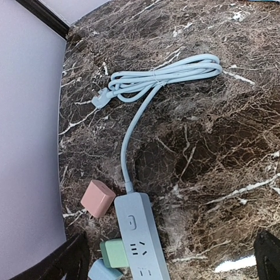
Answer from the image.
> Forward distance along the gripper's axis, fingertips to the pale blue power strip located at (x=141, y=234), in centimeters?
10.2
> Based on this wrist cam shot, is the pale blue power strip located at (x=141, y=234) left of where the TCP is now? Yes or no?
yes
